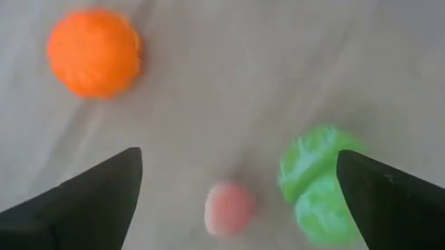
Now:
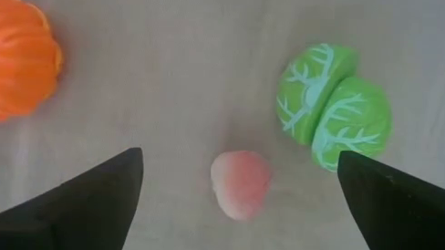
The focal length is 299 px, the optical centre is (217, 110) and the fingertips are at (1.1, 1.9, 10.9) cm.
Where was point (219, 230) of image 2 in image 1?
[202, 239]
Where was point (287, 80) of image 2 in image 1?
[291, 145]
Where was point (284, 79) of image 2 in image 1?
[290, 143]
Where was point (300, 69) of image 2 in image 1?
[304, 140]
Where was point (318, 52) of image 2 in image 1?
[325, 132]
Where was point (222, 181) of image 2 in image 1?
[211, 200]
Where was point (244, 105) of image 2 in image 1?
[259, 150]
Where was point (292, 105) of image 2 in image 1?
[286, 166]
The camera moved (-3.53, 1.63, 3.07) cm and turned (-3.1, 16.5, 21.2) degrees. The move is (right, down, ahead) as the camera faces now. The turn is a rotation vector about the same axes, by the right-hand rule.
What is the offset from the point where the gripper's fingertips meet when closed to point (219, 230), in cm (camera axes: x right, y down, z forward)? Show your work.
In image 1: (202, 239)
Lens distortion: small
Without the rotation = (202, 239) rotated by (3.1, -16.5, -21.2) degrees = (162, 237)
Parallax in x = 162 - 219 = -57 px
Pixels from centre = 162 - 217 = -55 px
Depth = (focal length * move right - pixels from centre * move ahead) / parallax = (299 * (-3.53) - (-55) * 3.07) / (-57) = (-1055.47 - (-168.85)) / (-57) = -886.62 / (-57) = 15.6 cm
Right of the camera = (x - centre x) * depth / focal length = (219 - 217) * 15.6 / 299 = 0.1 cm
Down from the camera = (y - centre y) * depth / focal length = (230 - 110) * 15.6 / 299 = 6.3 cm
Offset = (right, down, depth) - fingertips = (0.1, 6.3, 15.6) - (1.1, 1.9, 10.9) = (-1.0, 4.4, 4.7) cm
Is that point where the fingertips would close? no
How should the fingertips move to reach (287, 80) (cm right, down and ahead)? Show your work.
In image 1: (291, 145)
Lens distortion: small
Without the rotation = (291, 145) rotated by (3.1, -16.5, -21.2) degrees = (210, 116)
Parallax in x = 210 - 287 = -77 px
Pixels from centre = 210 - 217 = -7 px
Depth = (focal length * move right - pixels from centre * move ahead) / parallax = (299 * (-3.53) - (-7) * 3.07) / (-77) = (-1055.47 - (-21.49)) / (-77) = -1033.98 / (-77) = 13.4 cm
Right of the camera = (x - centre x) * depth / focal length = (287 - 217) * 13.4 / 299 = 3.1 cm
Down from the camera = (y - centre y) * depth / focal length = (80 - 110) * 13.4 / 299 = -1.3 cm
Offset = (right, down, depth) - fingertips = (3.1, -1.3, 13.4) - (1.1, 1.9, 10.9) = (2.0, -3.2, 2.5) cm
Is that point where the fingertips would close? no
